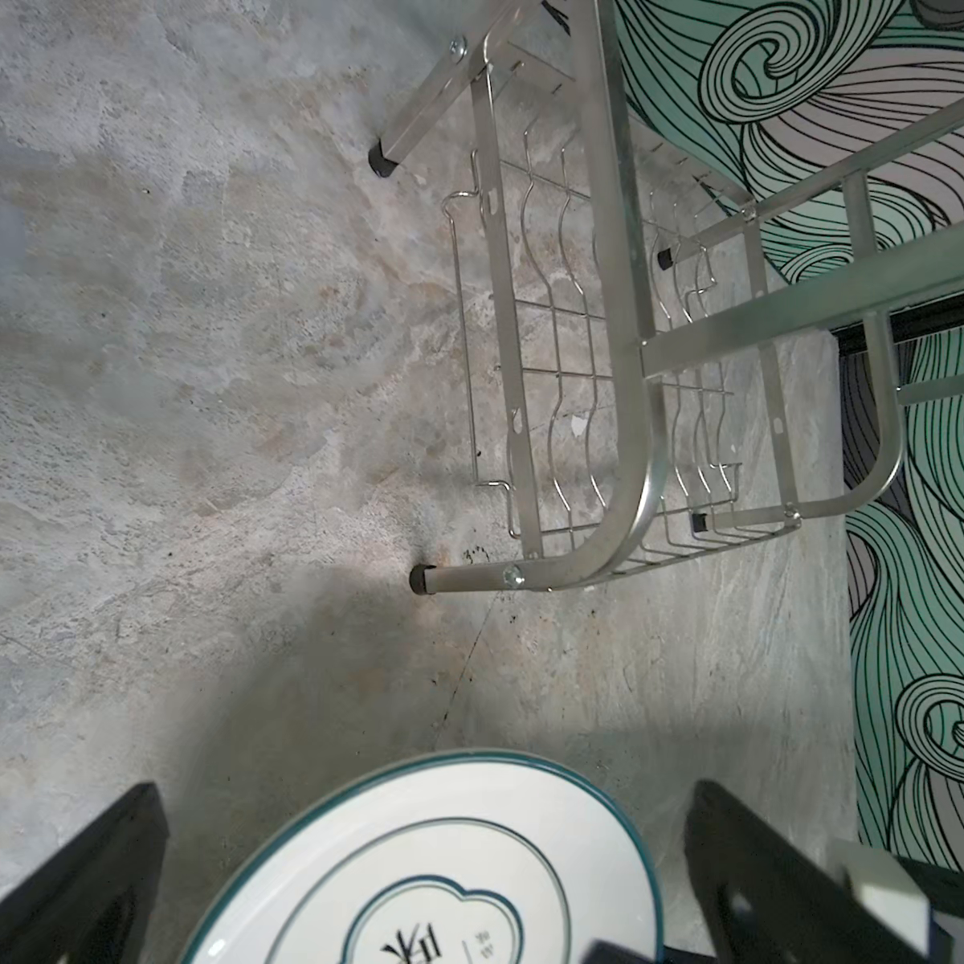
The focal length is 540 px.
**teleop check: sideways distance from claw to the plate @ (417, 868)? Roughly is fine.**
Left by 2 millimeters

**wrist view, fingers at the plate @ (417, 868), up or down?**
Down

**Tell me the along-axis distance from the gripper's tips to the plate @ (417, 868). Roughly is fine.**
Roughly 63 millimeters

